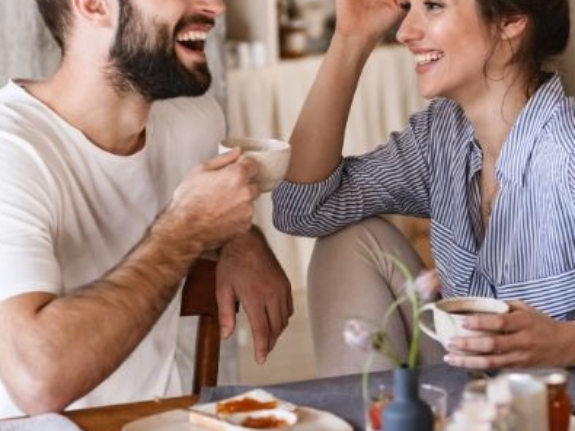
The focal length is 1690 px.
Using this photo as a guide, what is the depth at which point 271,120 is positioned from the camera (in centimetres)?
607

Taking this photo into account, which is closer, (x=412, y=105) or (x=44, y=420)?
(x=44, y=420)

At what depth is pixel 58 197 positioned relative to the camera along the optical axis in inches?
99.3

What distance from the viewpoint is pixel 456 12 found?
9.12ft

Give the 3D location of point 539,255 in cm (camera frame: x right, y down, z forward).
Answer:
(39, 6, 263)

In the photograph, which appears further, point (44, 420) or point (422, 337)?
point (422, 337)

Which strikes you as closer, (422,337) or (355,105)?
(422,337)

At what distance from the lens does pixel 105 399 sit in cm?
263

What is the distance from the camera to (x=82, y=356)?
225 centimetres

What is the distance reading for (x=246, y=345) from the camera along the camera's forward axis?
571 centimetres

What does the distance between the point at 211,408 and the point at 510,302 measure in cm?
45

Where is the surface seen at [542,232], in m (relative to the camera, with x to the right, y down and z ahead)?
(0.40, 0.03, 2.62)

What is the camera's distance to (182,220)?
8.06ft

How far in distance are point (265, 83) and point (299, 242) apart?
62 cm

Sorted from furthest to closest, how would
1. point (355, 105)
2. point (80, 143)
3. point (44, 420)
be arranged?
1. point (355, 105)
2. point (80, 143)
3. point (44, 420)

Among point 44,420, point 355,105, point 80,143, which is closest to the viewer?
point 44,420

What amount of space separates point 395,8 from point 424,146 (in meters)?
0.28

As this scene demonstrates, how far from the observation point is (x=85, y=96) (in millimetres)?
2649

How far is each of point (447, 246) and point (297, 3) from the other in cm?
379

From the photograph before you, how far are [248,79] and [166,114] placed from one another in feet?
10.3

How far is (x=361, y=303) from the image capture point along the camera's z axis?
2.74 meters

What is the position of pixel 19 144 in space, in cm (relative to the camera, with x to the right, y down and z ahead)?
(-39, -10, 249)

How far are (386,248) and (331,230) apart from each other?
0.40ft
